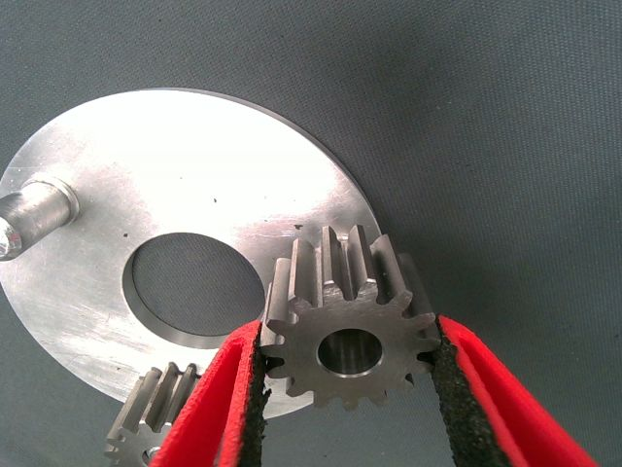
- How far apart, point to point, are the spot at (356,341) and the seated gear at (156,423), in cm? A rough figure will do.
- They're about 8 centimetres apart.
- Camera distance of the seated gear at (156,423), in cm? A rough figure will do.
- 13 centimetres, roughly.
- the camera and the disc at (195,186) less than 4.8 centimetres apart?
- No
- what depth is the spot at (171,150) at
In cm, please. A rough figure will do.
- The camera is 11 centimetres from the spot at (171,150).
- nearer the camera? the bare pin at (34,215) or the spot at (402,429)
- Pretty sure it's the bare pin at (34,215).
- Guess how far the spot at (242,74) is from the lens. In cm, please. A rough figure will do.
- 10 centimetres or so.
